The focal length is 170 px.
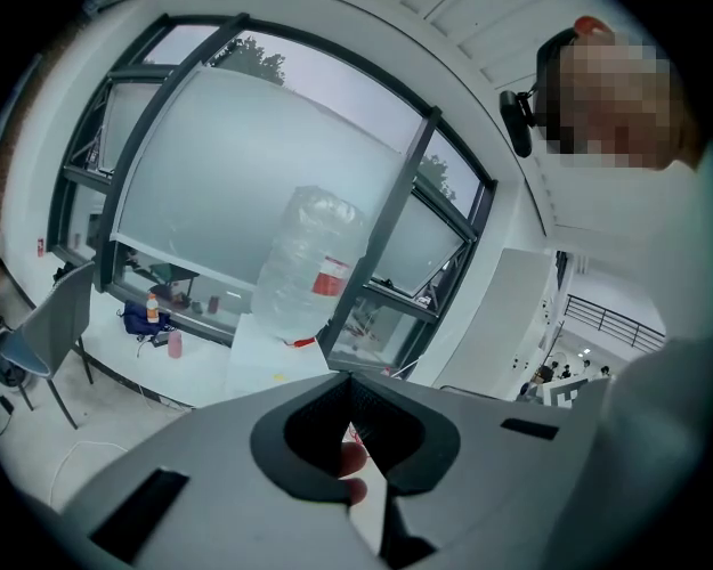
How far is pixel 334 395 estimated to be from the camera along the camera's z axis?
0.09 m

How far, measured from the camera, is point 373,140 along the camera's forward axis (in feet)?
3.02

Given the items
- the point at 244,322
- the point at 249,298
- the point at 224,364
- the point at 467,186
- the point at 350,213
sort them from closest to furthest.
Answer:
the point at 350,213
the point at 244,322
the point at 224,364
the point at 249,298
the point at 467,186

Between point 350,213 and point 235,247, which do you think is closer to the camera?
point 350,213

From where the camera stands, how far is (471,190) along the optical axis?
1.39m

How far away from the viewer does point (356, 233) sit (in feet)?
1.45

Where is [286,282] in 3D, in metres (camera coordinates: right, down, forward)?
(-0.170, -0.007, 0.403)

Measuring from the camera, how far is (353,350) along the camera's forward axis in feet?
4.98

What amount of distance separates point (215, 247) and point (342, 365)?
1205 millimetres

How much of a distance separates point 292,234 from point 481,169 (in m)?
1.94

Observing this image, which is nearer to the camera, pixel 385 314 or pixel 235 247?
pixel 235 247

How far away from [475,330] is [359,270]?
1012 mm

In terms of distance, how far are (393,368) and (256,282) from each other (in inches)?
56.12

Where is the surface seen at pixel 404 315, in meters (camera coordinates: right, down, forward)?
(0.458, 0.289, 1.600)

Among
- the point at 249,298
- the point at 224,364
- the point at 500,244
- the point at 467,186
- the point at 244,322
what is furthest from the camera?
the point at 467,186

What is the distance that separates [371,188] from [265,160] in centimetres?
64.6

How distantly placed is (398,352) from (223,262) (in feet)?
5.61

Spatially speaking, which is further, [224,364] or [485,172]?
[485,172]

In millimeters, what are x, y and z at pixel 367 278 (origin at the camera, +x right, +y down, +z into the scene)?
(73, -40, 1092)

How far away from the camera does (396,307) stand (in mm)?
1264

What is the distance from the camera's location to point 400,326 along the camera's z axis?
163.7 cm

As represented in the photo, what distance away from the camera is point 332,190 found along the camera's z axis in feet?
3.05

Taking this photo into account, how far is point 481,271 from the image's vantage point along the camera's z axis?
50.58 inches
